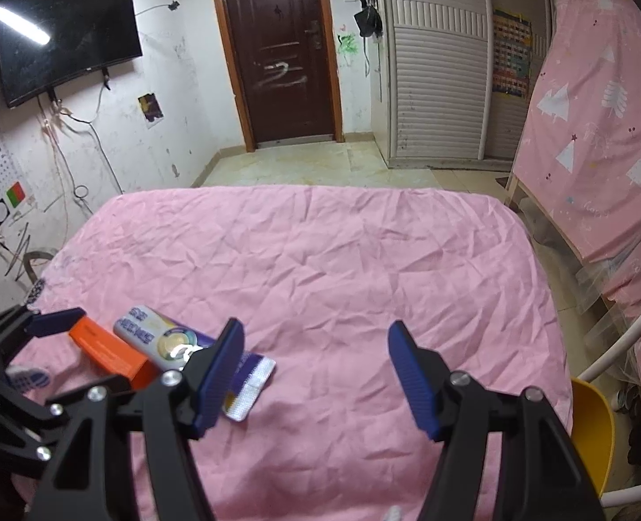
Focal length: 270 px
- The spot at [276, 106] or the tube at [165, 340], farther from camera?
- the spot at [276, 106]
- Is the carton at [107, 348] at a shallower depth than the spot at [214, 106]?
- yes
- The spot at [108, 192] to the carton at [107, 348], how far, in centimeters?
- 130.2cm
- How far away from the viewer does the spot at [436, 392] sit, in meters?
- 0.072m
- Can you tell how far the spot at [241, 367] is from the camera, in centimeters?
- 14.3cm
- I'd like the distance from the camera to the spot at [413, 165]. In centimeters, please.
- 182.3cm
